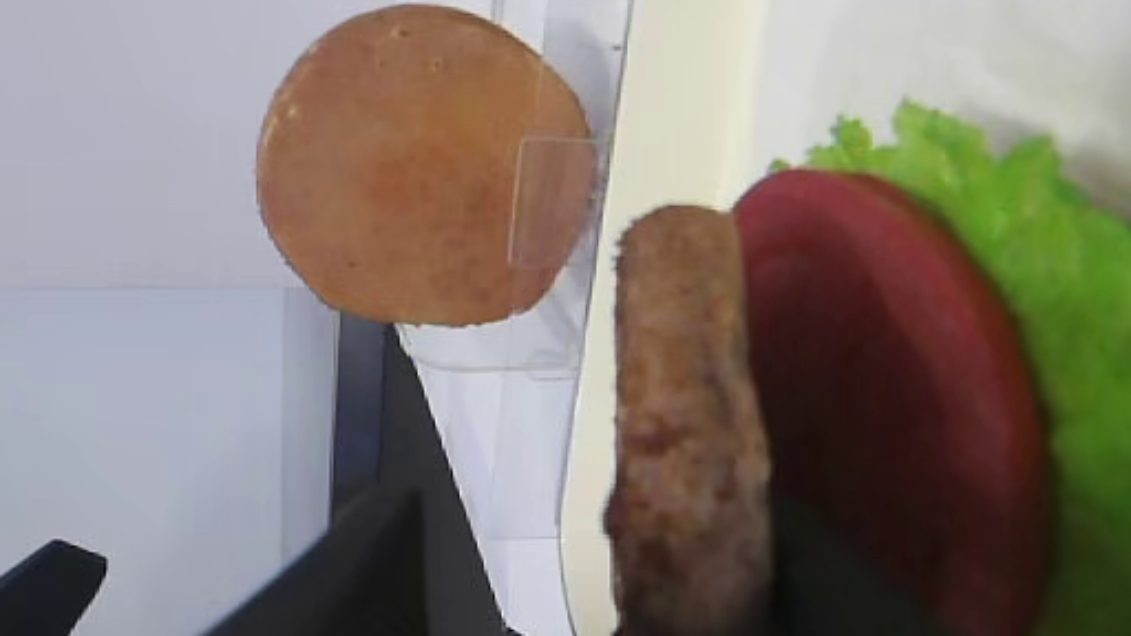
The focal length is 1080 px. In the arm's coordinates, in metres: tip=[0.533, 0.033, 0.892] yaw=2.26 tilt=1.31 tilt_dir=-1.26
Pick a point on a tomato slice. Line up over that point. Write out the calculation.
Tomato slice: at (891, 403)
Going straight down, the gripper lands at: (922, 526)
Offset right in the image ≈ -0.005 m
Offset up in the image ≈ 0.014 m
Image right, in the arm's axes = (cos(yaw), sin(yaw)) = (cos(2.26), sin(2.26)) = (-0.636, 0.772)
Image up, in the arm's axes = (-sin(yaw), cos(yaw)) = (-0.772, -0.636)
Move = offset right * image right + offset up * image up = -0.005 * (-0.636, 0.772) + 0.014 * (-0.772, -0.636) = (-0.008, -0.013) m
Goal = tip + move = (0.533, 0.033) + (-0.008, -0.013) = (0.525, 0.020) m
Distance to move = sqrt((-0.008)^2 + (-0.013)^2) = 0.015 m
Lined up before the move (within 0.02 m)? 0.015 < 0.02, so yes
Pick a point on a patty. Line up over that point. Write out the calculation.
Patty: at (692, 559)
Going straight down, the gripper lands at: (922, 526)
Offset right in the image ≈ 0.024 m (as if seen from straight overhead; perspective puts the point's pixel left of the landing spot)
Offset up in the image ≈ 0.004 m
Image right, in the arm's axes = (cos(yaw), sin(yaw)) = (cos(2.26), sin(2.26)) = (-0.636, 0.772)
Image up, in the arm's axes = (-sin(yaw), cos(yaw)) = (-0.772, -0.636)
Move = offset right * image right + offset up * image up = 0.024 * (-0.636, 0.772) + 0.004 * (-0.772, -0.636) = (-0.018, 0.016) m
Goal = tip + move = (0.533, 0.033) + (-0.018, 0.016) = (0.515, 0.049) m
Distance to move = sqrt((-0.018)^2 + 0.016^2) = 0.024 m
Lined up before the move (within 0.02 m)? 0.024 >= 0.02, so no
